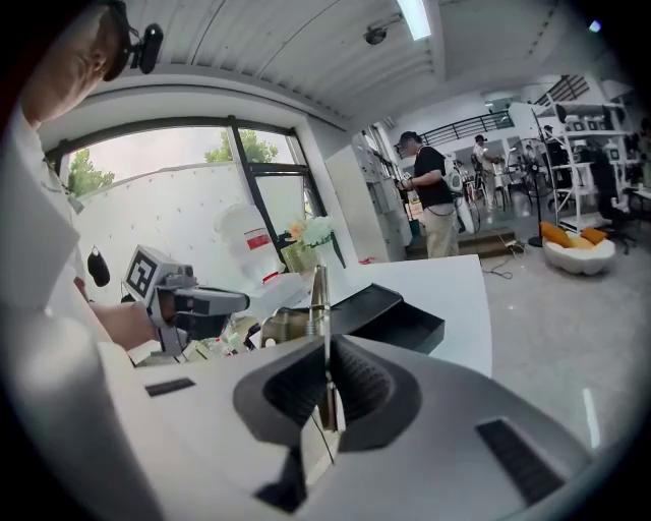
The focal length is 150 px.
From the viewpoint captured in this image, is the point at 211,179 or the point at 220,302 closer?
the point at 220,302

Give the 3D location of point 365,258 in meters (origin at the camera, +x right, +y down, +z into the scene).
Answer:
(0.477, 0.016, 2.005)

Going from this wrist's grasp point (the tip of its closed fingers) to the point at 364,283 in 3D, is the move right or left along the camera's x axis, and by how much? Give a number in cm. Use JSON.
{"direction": "right", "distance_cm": 16.8}

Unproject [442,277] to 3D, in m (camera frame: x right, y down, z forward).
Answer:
(0.417, 0.072, 0.489)

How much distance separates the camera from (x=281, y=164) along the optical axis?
1.648 metres

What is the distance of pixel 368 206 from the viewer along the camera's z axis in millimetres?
1708

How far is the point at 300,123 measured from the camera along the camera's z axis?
1.747 meters

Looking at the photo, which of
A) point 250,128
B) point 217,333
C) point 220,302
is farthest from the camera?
point 250,128

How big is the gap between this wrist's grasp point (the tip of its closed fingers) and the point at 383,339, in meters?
0.282

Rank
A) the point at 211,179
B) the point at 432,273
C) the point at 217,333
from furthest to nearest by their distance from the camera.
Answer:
the point at 211,179 → the point at 432,273 → the point at 217,333

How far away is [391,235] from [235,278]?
189.0 centimetres

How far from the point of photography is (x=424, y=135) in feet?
14.816

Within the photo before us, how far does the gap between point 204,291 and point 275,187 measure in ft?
5.783

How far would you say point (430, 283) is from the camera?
0.488 meters

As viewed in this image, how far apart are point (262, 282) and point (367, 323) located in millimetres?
705

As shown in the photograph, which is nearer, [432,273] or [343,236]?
[432,273]

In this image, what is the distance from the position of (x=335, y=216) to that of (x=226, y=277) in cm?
148.7

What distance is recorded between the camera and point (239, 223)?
2.511ft

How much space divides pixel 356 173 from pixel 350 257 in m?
1.111

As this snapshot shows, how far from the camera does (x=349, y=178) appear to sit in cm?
170.8

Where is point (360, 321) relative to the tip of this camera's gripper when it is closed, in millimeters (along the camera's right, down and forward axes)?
(80, 98, 240)

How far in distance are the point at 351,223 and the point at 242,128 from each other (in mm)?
1804

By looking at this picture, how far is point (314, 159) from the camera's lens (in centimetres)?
185.8

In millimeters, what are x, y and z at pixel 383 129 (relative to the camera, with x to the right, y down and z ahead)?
(2422, -5742, 5466)

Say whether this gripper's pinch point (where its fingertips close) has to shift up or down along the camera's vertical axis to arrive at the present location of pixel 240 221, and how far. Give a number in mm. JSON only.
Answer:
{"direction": "up", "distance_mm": 256}

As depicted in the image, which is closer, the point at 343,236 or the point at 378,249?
the point at 378,249

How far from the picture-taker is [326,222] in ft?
1.868
